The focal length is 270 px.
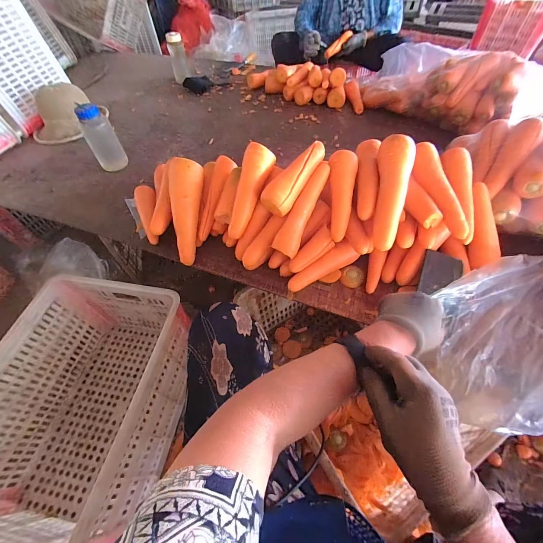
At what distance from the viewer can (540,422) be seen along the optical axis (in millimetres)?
424

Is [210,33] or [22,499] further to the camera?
[210,33]

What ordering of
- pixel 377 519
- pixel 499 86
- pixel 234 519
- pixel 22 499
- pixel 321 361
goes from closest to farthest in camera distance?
1. pixel 234 519
2. pixel 321 361
3. pixel 377 519
4. pixel 22 499
5. pixel 499 86

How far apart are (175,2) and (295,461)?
2927 millimetres

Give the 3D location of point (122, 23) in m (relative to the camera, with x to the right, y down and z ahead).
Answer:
(-0.748, -1.243, 1.364)

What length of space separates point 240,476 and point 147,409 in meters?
0.457

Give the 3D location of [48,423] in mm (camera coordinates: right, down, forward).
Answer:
(-589, 403, 718)

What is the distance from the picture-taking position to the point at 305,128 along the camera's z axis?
948 mm

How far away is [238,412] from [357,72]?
177.4 cm

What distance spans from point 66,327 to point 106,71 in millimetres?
1218

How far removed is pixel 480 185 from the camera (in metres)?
0.528

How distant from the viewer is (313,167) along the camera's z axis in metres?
0.550

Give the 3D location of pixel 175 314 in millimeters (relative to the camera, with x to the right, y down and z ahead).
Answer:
(-223, 99, 634)

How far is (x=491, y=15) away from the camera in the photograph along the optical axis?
143.1 cm

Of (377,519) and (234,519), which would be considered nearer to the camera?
(234,519)

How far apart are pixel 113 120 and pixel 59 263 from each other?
0.561 m

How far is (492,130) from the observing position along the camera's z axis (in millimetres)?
583

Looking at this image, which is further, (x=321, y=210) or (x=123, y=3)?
(x=123, y=3)

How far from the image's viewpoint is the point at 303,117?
0.989 meters

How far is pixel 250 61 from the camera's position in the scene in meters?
1.290

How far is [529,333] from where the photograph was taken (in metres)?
0.490

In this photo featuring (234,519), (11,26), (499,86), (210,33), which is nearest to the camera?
(234,519)

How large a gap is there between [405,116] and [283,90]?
0.467 m
